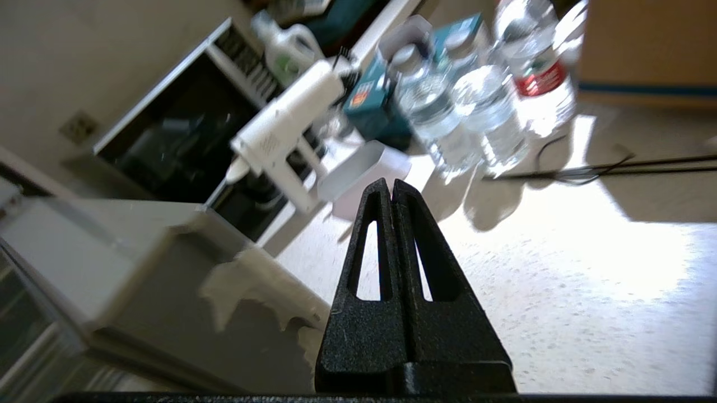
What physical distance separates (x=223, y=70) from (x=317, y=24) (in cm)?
39.4

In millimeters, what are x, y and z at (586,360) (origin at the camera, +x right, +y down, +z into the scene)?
(196, 138, 314)

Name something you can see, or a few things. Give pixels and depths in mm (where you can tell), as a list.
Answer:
- pale counter (560, 268): 381 mm
- teal box (369, 97): 689 mm
- counter stand water bottles (487, 112)

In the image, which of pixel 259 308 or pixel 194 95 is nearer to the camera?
pixel 259 308

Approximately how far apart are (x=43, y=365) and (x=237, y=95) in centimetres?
72.2

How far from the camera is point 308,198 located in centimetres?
70.7

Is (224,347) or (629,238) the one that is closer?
(224,347)

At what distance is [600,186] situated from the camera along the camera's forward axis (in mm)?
419

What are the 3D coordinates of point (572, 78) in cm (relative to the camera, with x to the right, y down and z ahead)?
(29.4, -17.1, 50.2)

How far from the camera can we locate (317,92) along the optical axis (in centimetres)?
65.1

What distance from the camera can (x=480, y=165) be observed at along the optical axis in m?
0.547

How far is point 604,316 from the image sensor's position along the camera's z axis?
32.9 centimetres

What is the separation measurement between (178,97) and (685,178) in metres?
0.972

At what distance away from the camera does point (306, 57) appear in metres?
1.036

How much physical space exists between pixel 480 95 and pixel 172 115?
29.92 inches

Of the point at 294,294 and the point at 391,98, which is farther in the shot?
the point at 391,98

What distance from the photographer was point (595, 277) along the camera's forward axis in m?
0.356

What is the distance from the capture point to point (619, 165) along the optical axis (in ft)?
1.386
